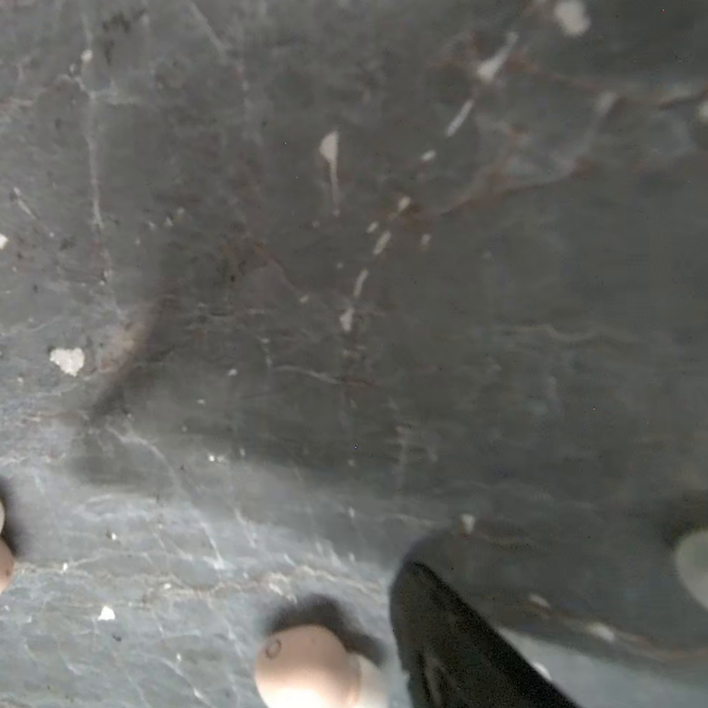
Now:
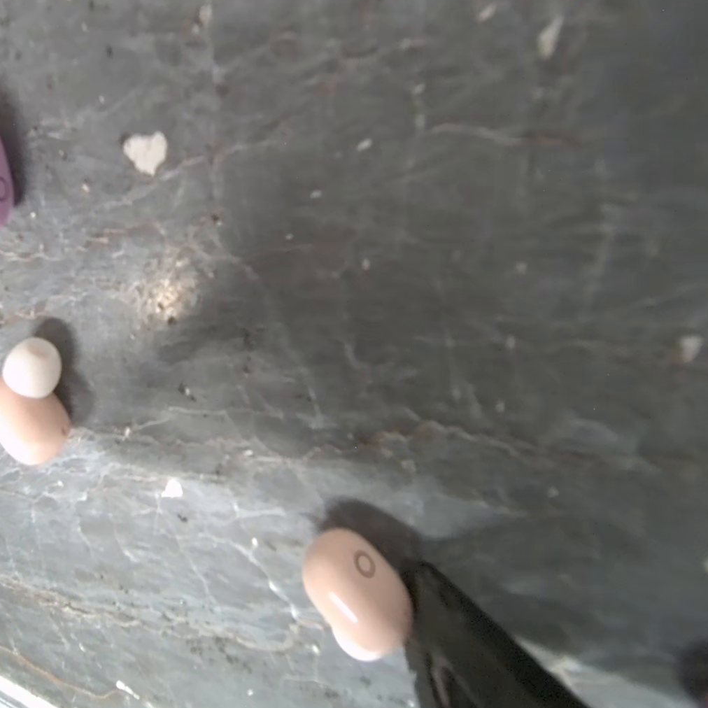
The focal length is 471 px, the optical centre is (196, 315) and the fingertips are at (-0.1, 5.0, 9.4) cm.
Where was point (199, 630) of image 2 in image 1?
out of view
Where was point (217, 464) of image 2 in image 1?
[143, 594]
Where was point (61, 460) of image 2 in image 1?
[7, 588]
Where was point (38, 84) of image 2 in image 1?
out of view
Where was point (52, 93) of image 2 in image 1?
out of view
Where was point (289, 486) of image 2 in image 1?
[202, 613]
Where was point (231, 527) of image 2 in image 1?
[158, 645]
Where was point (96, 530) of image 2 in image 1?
[41, 647]
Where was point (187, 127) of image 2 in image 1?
[99, 347]
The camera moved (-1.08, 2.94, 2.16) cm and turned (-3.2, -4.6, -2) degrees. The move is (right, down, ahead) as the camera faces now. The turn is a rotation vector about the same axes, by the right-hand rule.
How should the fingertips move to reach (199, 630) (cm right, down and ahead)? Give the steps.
Same point in image 1: out of view, so can't triangulate
Depth by eye ≈ 12.9 cm
Right of the camera ≈ 0.1 cm
Down from the camera ≈ 8.1 cm
From the fingertips = (right, down, depth) − fingertips = (0.1, 8.1, 12.9) − (-0.1, 5.0, 9.4) = (0.2, 3.1, 3.5) cm
Between the fingers? no
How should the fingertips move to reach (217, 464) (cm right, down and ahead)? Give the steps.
Same point in image 1: (143, 594)
Lens distortion: small, but non-square pixels can throw off triangulation
Depth by eye ≈ 10.4 cm
Right of the camera ≈ 0.5 cm
Down from the camera ≈ 3.1 cm
From the fingertips = (right, down, depth) − fingertips = (0.5, 3.1, 10.4) − (-0.1, 5.0, 9.4) = (0.6, -1.9, 1.0) cm
Between the fingers? no
